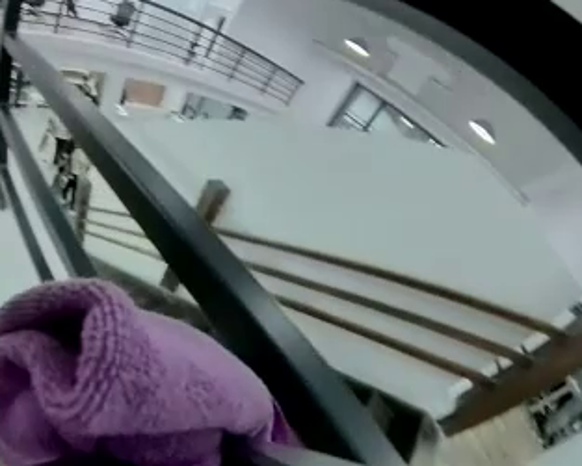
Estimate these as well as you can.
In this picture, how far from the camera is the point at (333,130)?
The depth is 5.3 feet.
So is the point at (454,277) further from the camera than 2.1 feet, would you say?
Yes
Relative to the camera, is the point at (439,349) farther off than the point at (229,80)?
No
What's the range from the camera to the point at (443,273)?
About 4.4 feet from the camera.
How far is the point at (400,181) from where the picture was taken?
About 4.7 feet.
